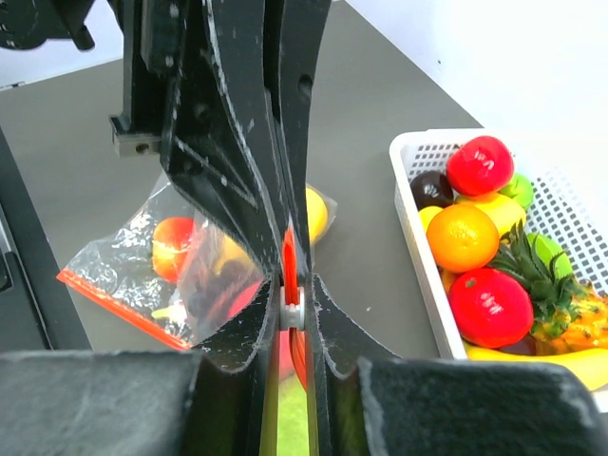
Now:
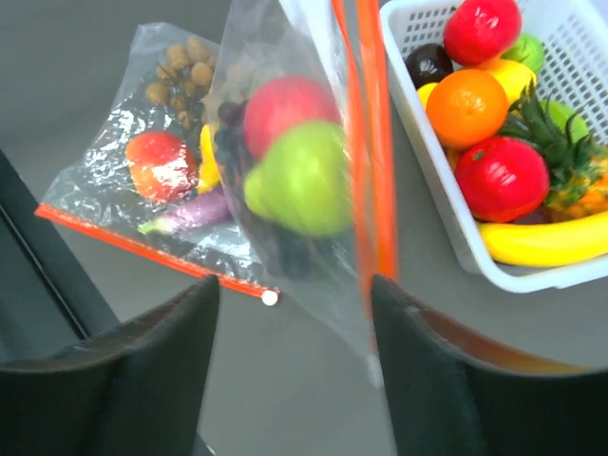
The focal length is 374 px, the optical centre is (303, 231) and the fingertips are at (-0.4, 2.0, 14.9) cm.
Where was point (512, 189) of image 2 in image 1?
[499, 320]
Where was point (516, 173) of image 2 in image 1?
[503, 305]
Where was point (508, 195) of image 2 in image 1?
[495, 324]
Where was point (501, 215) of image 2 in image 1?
[488, 341]
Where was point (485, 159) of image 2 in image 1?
[477, 287]
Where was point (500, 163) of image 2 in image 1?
[489, 294]
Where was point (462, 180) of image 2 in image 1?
[454, 302]
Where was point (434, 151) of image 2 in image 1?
[431, 272]
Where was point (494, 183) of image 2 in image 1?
[483, 312]
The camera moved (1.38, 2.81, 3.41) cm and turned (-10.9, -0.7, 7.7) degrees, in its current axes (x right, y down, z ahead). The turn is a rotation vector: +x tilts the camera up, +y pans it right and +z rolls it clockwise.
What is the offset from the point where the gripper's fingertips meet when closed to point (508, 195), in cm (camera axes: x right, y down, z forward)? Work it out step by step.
In image 1: (495, 324)
Lens distortion: small, but the point shifts too little to triangulate reliably
Estimated depth ≈ 32.8 cm
Right of the camera ≈ 18.2 cm
Down from the camera ≈ -3.2 cm
Offset = (right, down, depth) - fingertips = (18.2, -3.2, 32.8) - (-0.4, 2.0, 14.9) = (18.6, -5.2, 17.9) cm
Between the fingers? no
